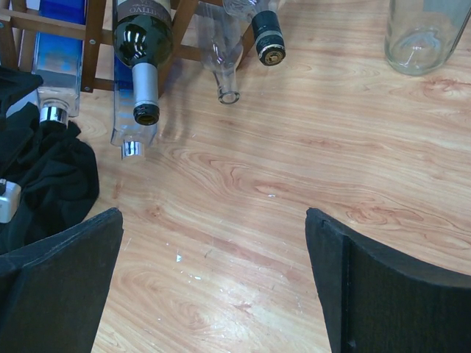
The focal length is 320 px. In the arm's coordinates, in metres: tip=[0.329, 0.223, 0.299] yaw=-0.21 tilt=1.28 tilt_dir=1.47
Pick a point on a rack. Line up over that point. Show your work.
Rack: pixel (17, 22)
Spot straight below the gripper: (299, 272)
Offset right in the image: about -0.286 m
Offset up in the image: about 0.285 m
Image right, in the arm's axes = (cos(yaw), sin(yaw)) = (cos(-0.21), sin(-0.21)) = (0.978, -0.208)
Image up, in the arm's axes = (-sin(yaw), cos(yaw)) = (0.208, 0.978)
Move = offset right * image right + offset up * image up = -0.286 * (0.978, -0.208) + 0.285 * (0.208, 0.978) = (-0.220, 0.338) m
Goal = tip + move = (0.329, 0.223) + (-0.220, 0.338) = (0.109, 0.561) m
Distance to move = sqrt((-0.220)^2 + 0.338^2) = 0.403 m
Lined up already (within 0.02 m)? 0.403 >= 0.02, so no
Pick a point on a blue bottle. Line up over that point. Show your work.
Blue bottle: pixel (58, 51)
Spot straight below the gripper: (299, 272)
Offset right in the image: about -0.281 m
Offset up in the image: about 0.289 m
Image right, in the arm's axes = (cos(yaw), sin(yaw)) = (cos(-0.21), sin(-0.21)) = (0.978, -0.208)
Image up, in the arm's axes = (-sin(yaw), cos(yaw)) = (0.208, 0.978)
Move = offset right * image right + offset up * image up = -0.281 * (0.978, -0.208) + 0.289 * (0.208, 0.978) = (-0.215, 0.341) m
Goal = tip + move = (0.329, 0.223) + (-0.215, 0.341) = (0.114, 0.564) m
Distance to move = sqrt((-0.215)^2 + 0.341^2) = 0.403 m
Lined up already (within 0.02 m)? 0.403 >= 0.02, so no
